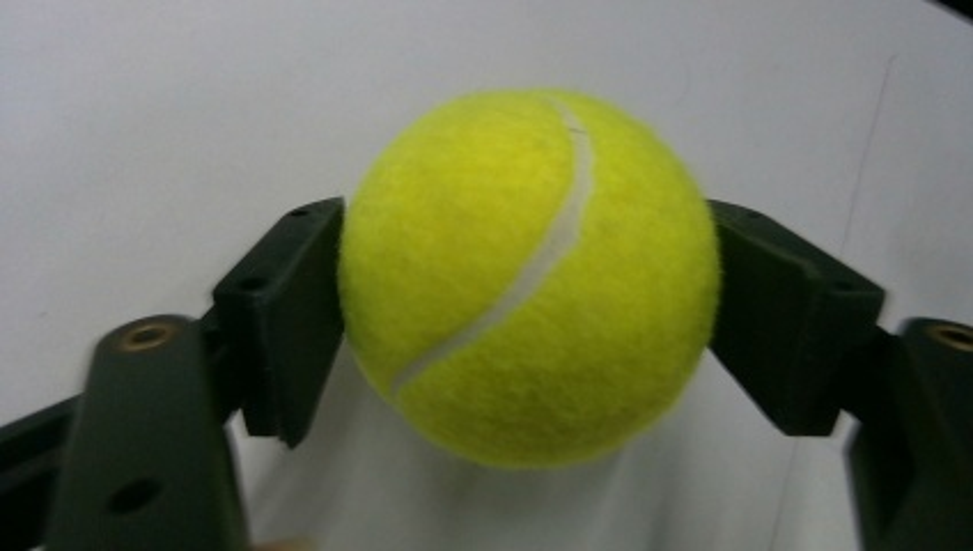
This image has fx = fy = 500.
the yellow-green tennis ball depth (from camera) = 7 cm
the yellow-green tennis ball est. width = 6 cm
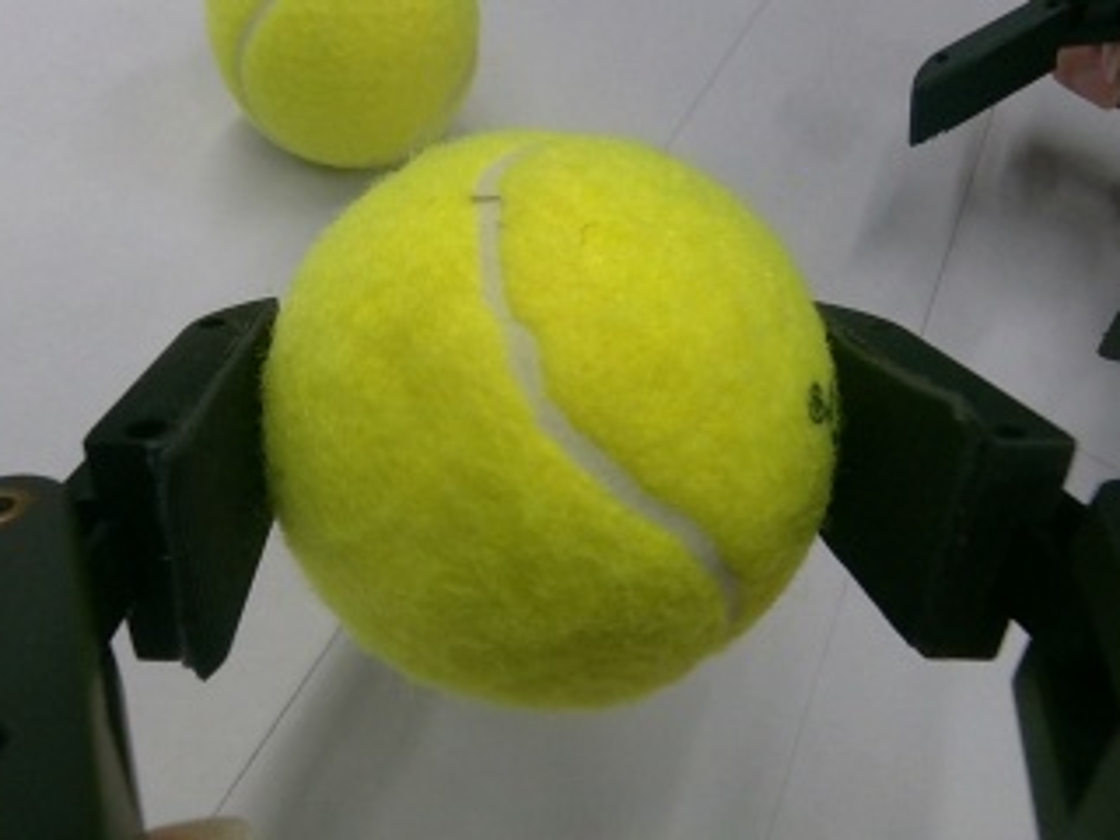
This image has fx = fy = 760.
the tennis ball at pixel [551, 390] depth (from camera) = 7 cm
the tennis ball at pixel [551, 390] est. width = 7 cm
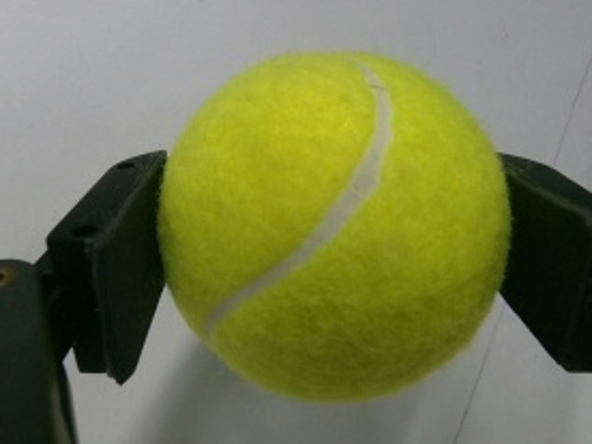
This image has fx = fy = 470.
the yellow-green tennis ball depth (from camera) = 7 cm
